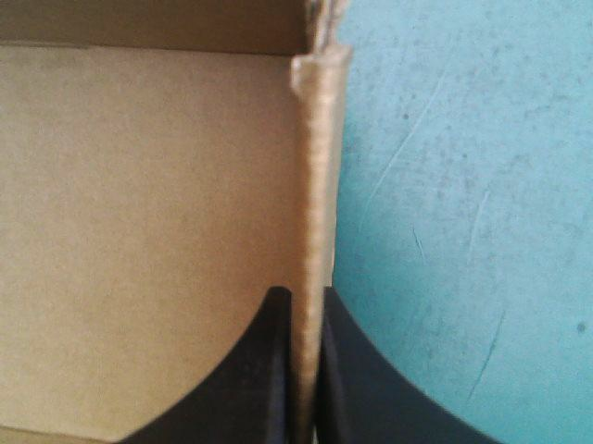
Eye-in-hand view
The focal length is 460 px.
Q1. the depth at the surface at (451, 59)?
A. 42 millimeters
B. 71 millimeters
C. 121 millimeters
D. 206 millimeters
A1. D. 206 millimeters

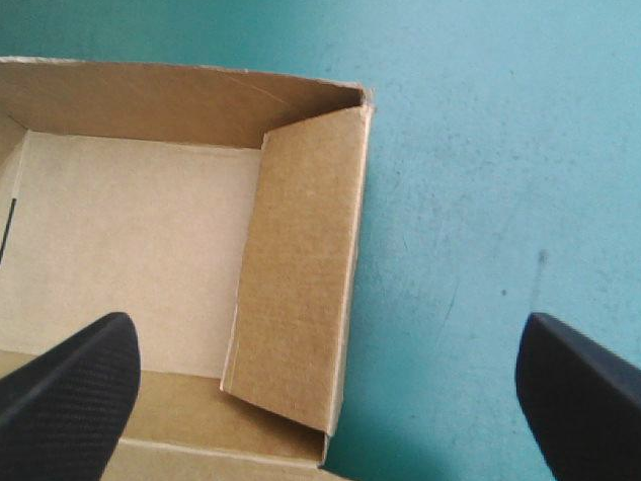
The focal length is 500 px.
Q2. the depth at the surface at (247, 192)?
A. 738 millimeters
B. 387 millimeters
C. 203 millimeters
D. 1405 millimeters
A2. B. 387 millimeters

